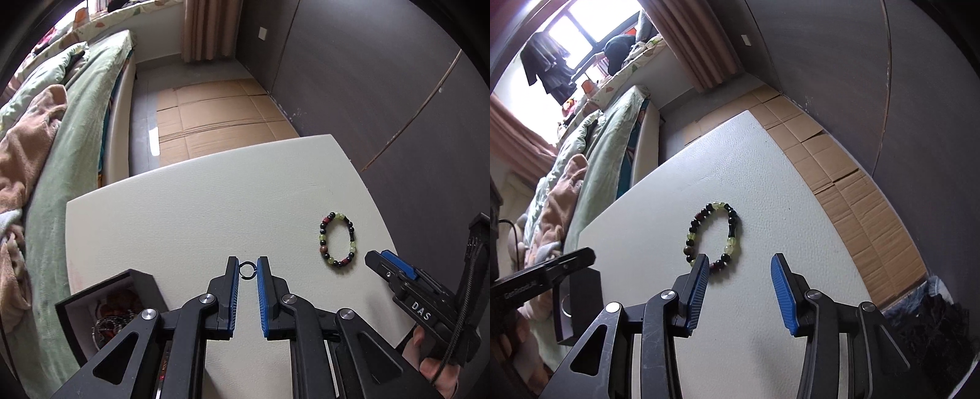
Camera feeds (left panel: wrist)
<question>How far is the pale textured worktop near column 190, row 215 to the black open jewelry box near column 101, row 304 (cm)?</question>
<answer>14.1 cm</answer>
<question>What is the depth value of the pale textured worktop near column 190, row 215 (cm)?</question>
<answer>19.9 cm</answer>
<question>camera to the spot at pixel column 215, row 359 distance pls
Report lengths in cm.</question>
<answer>14.5 cm</answer>
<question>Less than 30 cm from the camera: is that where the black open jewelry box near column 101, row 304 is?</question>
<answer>yes</answer>
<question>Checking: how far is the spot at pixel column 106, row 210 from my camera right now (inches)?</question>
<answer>7.3 in</answer>
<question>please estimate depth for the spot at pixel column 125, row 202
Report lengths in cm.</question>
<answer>19.2 cm</answer>
